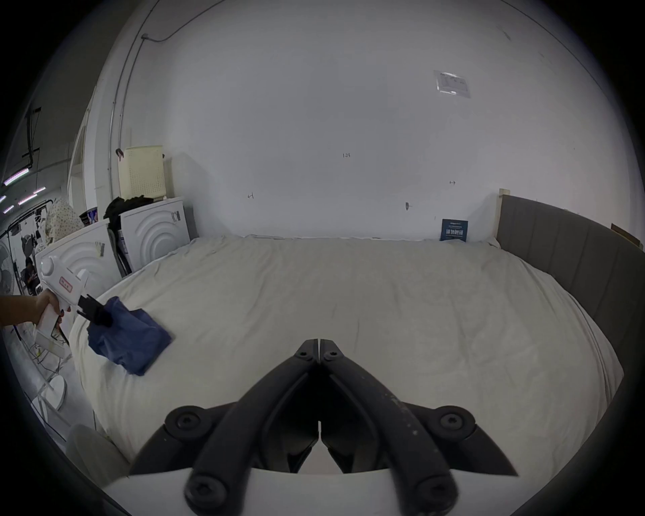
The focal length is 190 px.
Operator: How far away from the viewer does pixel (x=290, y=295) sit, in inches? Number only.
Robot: 20.5
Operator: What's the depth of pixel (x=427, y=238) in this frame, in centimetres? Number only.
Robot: 102.8
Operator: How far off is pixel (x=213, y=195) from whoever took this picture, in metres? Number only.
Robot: 1.256
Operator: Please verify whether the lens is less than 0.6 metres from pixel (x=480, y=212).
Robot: no
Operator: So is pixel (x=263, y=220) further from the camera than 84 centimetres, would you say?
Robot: yes
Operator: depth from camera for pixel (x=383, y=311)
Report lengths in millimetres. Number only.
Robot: 440
